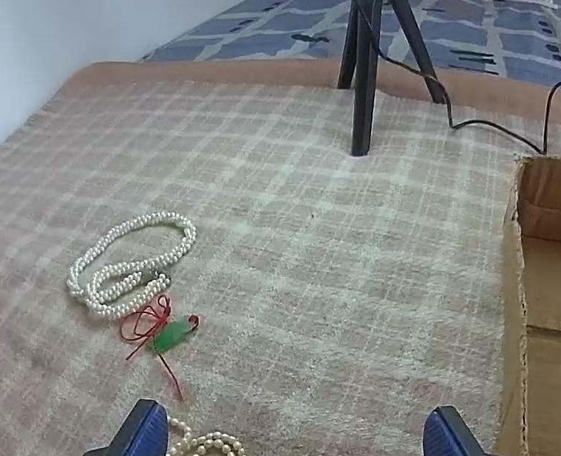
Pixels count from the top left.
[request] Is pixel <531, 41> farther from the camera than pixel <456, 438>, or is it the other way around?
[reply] Pixel <531, 41>
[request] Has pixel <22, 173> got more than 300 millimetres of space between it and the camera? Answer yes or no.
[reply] Yes
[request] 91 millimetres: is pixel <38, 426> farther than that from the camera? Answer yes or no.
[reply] Yes
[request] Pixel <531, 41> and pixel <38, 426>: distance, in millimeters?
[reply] 847 millimetres
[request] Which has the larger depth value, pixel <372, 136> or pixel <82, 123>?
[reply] Pixel <82, 123>
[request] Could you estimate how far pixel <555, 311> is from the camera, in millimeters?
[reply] 226 millimetres
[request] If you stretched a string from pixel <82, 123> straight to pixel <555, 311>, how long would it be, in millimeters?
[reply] 543 millimetres
